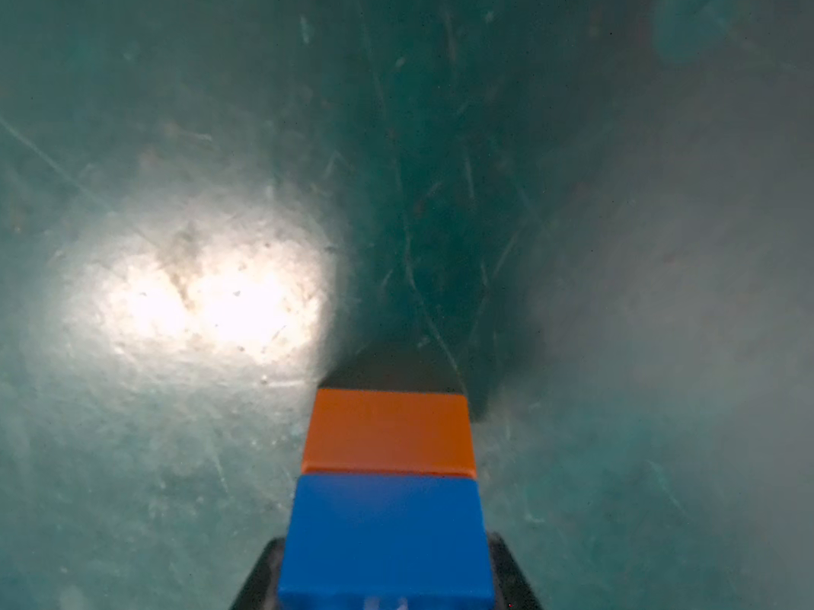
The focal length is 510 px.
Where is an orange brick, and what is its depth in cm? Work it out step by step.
Location: (371, 429)
Endpoints: (309, 430), (471, 435)
Size in the image = sqrt((471 - 309)^2 + (435 - 430)^2) = 162 px
Real size: about 3.1 cm
Depth = focal length * real size / size in the image = 510 * 3.1 / 162 = 9.8 cm
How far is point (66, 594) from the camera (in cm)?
15.0
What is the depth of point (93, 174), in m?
0.09
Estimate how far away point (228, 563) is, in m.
0.14
